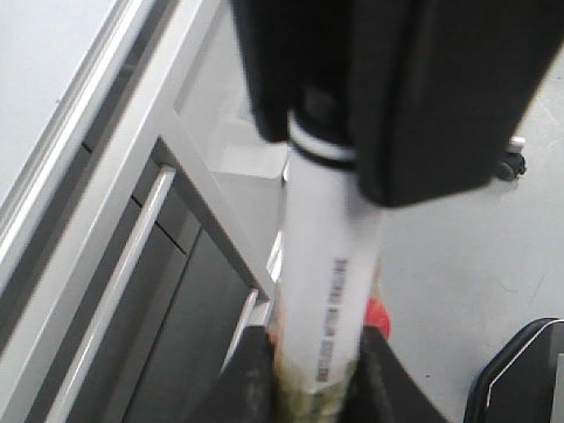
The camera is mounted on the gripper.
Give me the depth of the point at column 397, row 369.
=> Roughly 9.4 cm
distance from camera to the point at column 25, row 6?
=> Roughly 22.0 cm
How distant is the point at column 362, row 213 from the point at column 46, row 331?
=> Roughly 23.7 cm
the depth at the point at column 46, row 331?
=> Roughly 27.3 cm
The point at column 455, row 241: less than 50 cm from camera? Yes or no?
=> No
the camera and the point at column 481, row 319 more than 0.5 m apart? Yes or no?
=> Yes
